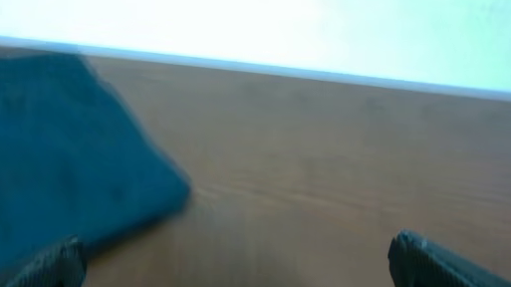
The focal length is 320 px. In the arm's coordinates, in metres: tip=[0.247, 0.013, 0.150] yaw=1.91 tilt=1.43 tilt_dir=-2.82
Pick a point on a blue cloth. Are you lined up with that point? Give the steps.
Blue cloth: at (43, 169)
Going straight down, the gripper lands: below the image
Error right in the image ≈ -0.137 m
Error up in the image ≈ 0.124 m
Image right, in the arm's axes = (cos(yaw), sin(yaw)) = (cos(1.91), sin(1.91)) = (-0.333, 0.943)
Image up, in the arm's axes = (-sin(yaw), cos(yaw)) = (-0.943, -0.333)
Move = error right × image right + error up × image up = -0.137 × (-0.333, 0.943) + 0.124 × (-0.943, -0.333) = (-0.071, -0.170) m
New position = tip + move = (0.247, 0.013) + (-0.071, -0.170) = (0.176, -0.157) m
Length of the move = √((-0.071)² + (-0.170)²) = 0.184 m
Lined up (within 0.02 m)? 0.184 ≥ 0.02, so no
